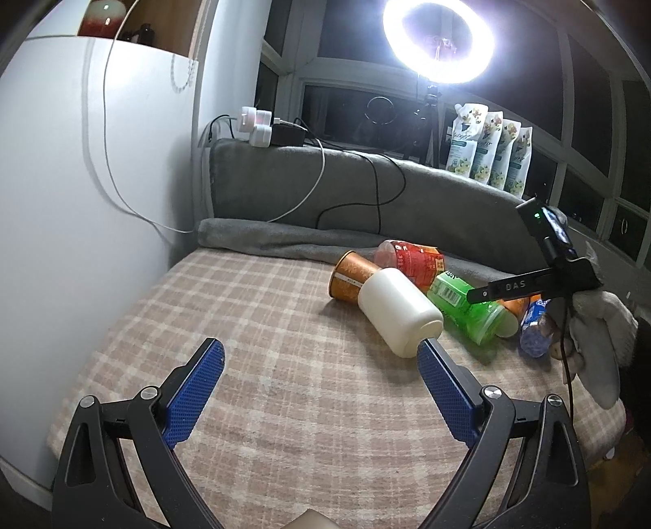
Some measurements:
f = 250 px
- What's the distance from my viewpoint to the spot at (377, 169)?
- Roughly 40.4 cm
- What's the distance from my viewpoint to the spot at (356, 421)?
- Roughly 19.3 cm
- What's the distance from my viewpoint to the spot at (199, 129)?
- Roughly 41.5 cm
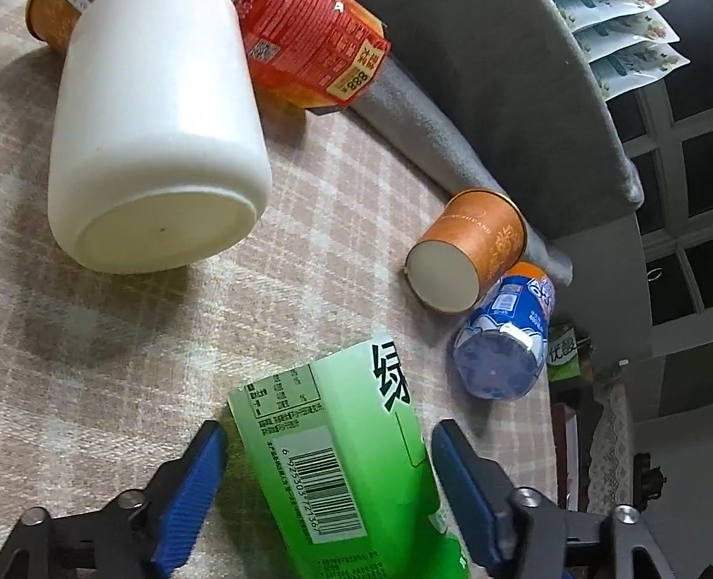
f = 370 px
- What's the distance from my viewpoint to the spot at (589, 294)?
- Roughly 57.5 cm
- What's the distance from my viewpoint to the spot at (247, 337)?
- Roughly 14.1 cm
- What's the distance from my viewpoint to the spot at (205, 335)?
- Roughly 12.8 cm
